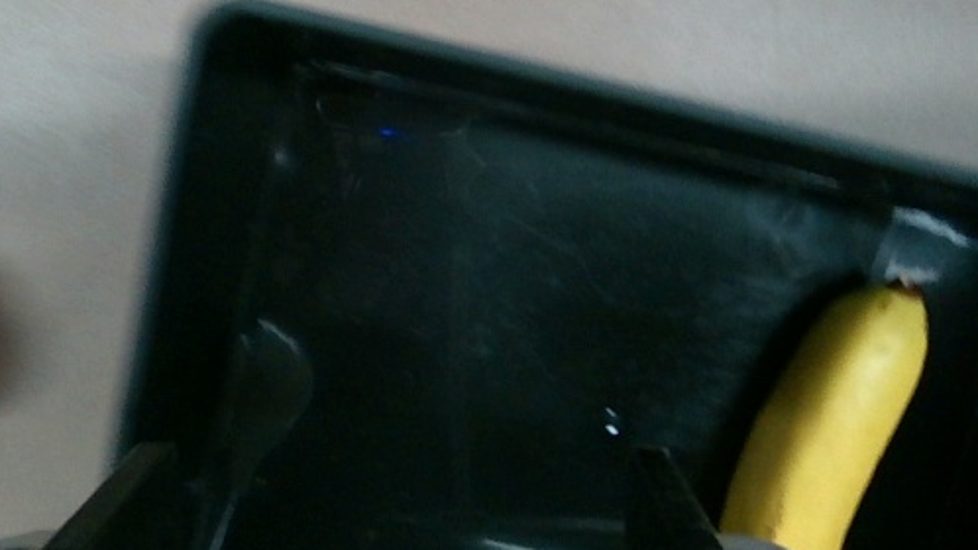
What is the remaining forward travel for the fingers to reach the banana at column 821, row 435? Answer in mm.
To be level with the banana at column 821, row 435, the gripper must still advance 101 mm.
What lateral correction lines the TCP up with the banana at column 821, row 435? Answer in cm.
In the left-right direction, the banana at column 821, row 435 is displaced from the claw by 14.2 cm right.
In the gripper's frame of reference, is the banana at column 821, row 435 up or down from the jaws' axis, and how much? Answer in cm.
The gripper's vertical error to the banana at column 821, row 435, expressed in its own frame, is 3.0 cm down.
